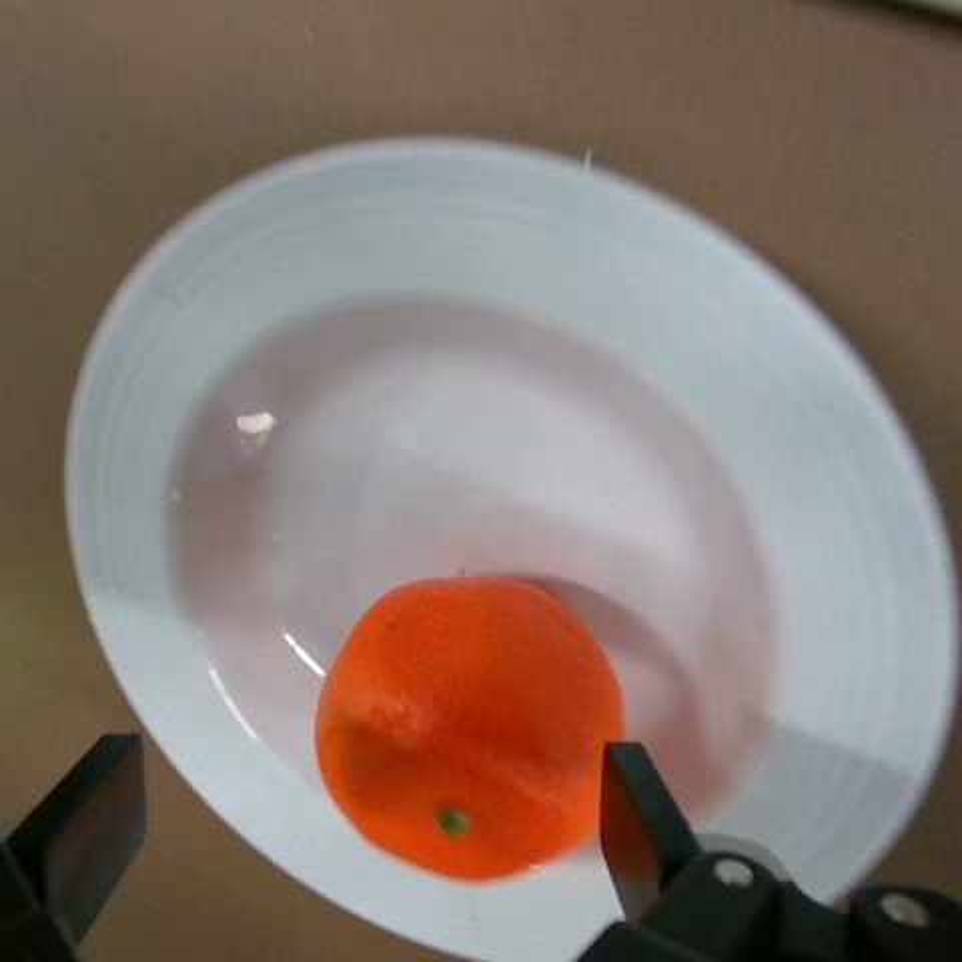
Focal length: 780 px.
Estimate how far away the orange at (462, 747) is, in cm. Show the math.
Actual span ≈ 6.5 cm
Edges: (429, 870), (509, 578)
Span in pixels = √((509 − 429)² + (870 − 578)²) = 303 px
Depth = focal length × actual span ÷ span in pixels = 780 × 6.5 ÷ 303 = 16.7 cm
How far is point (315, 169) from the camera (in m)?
0.16
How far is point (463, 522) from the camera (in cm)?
20.2
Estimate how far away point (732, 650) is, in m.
0.18
